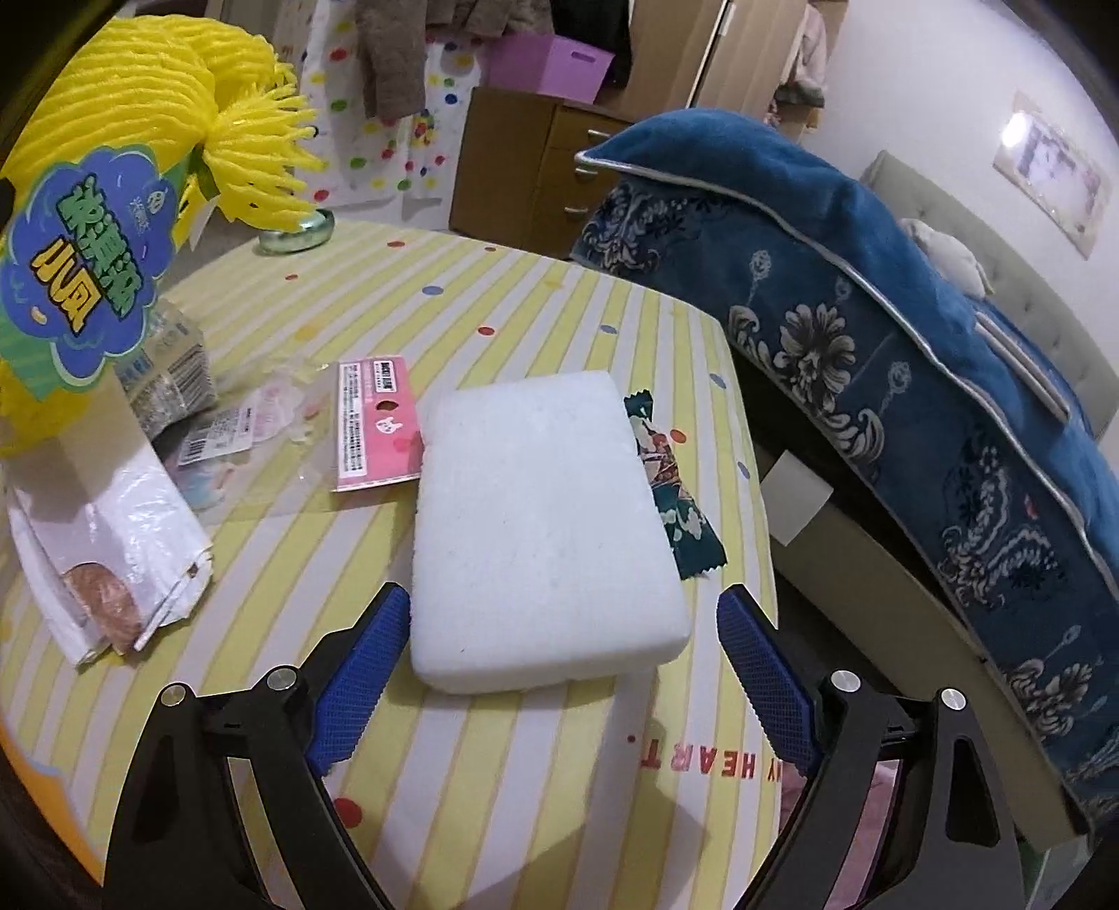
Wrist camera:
- A time-of-flight sensor at the camera times light round trips. Which gives the shorter round trip: the pink card package or the white foam block @ (545, 576)?
- the white foam block
- With pixel rows counted downward from the top edge, which has the larger row number, the pink card package or the white foam block @ (545, 576)?
- the white foam block
- Suppose you skip the white foam block @ (545, 576) except when it is farther from the camera than the pink card package. Do you skip the white foam block @ (545, 576)?
- yes
- If I pad the canvas so the pink card package ends up centred, which side needs no padding, right or left?
- right
